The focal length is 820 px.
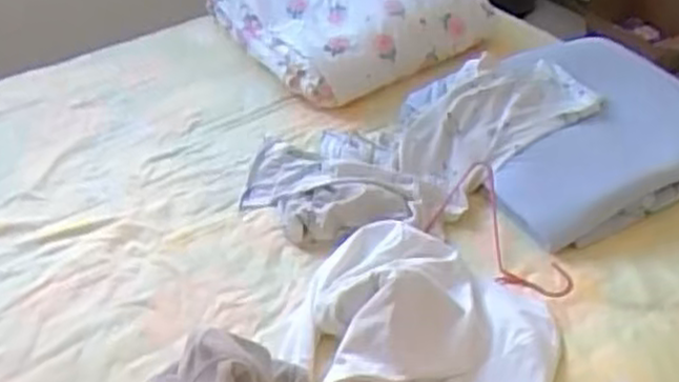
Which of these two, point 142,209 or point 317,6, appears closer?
point 142,209

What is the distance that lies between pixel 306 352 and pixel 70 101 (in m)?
0.81

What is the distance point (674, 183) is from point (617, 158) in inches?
6.65

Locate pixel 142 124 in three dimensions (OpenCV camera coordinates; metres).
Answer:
(-0.377, -0.127, 1.563)

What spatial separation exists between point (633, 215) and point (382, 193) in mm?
387

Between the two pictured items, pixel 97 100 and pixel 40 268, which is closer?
pixel 40 268

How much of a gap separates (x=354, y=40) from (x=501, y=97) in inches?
11.72

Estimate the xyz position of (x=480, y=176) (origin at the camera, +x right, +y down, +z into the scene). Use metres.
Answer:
(0.230, -0.024, 1.327)

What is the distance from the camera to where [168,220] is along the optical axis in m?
1.37

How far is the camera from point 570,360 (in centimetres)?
106.0

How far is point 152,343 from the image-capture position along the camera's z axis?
1152 mm

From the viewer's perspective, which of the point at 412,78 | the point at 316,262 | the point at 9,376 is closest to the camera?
the point at 9,376

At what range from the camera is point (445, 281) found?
113.8cm

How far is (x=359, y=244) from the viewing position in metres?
1.21

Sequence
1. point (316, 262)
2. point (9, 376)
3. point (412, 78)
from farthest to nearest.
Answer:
point (412, 78) > point (316, 262) > point (9, 376)

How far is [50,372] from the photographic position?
1.09m

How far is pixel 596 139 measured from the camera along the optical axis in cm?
138.1

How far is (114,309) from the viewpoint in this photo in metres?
1.21

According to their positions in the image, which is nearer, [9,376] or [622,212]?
[9,376]

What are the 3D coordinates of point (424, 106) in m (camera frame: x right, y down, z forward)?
(0.148, -0.147, 1.416)

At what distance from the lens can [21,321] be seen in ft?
3.95

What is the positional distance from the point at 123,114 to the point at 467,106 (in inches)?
26.58

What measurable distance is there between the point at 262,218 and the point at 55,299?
1.095 ft
